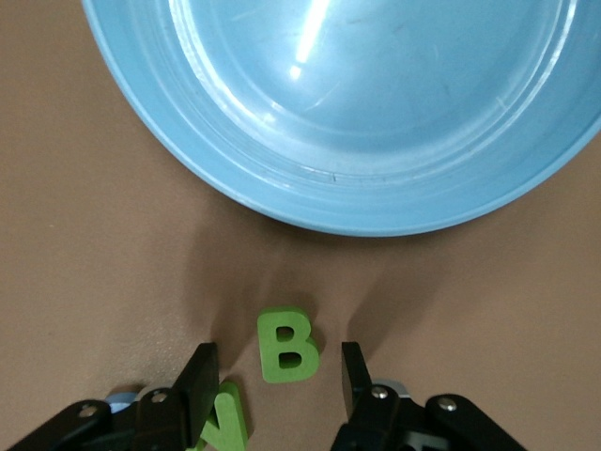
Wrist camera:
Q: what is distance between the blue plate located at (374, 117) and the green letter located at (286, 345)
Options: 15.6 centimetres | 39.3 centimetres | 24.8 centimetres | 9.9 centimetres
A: 9.9 centimetres
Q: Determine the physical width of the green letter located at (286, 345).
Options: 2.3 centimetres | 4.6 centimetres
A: 2.3 centimetres
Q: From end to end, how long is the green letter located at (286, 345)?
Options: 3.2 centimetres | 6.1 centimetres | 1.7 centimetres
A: 3.2 centimetres
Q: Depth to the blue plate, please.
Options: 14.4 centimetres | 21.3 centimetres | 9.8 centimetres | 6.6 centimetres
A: 14.4 centimetres
